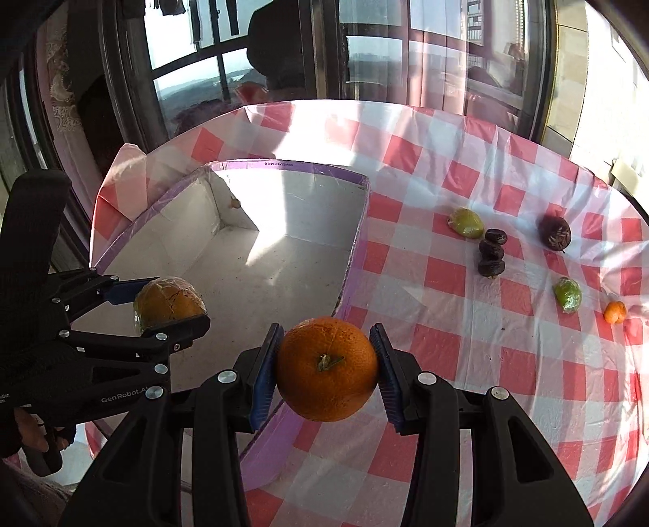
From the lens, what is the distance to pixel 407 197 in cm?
40.6

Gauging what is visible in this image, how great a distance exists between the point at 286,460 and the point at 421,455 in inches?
7.48

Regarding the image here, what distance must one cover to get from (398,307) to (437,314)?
48mm

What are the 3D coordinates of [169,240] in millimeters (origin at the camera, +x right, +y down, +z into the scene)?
(-214, -39, 294)

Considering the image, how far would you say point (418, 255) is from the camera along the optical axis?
330 millimetres

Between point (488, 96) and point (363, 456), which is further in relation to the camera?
point (488, 96)

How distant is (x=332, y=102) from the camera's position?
1.119 ft

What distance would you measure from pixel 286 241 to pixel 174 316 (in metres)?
0.224

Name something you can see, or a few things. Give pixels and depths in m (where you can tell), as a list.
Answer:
- red-checked cloth [446,349]: 0.238 m
- small orange fruit [615,312]
- dark round fruit [555,233]
- wrapped green fruit [568,294]
- yellow-green fruit [467,223]: 0.342 m

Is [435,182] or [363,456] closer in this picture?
[363,456]

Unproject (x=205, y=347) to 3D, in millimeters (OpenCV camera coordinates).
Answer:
(-138, 90, 253)

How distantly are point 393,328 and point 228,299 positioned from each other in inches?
7.91

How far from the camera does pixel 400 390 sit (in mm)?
71

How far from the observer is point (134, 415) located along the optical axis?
0.050 meters

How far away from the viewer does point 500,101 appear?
42.1 centimetres

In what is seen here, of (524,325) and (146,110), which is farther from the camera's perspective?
(146,110)

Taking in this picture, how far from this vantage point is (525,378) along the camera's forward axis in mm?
197

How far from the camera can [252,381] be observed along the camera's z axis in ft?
0.249
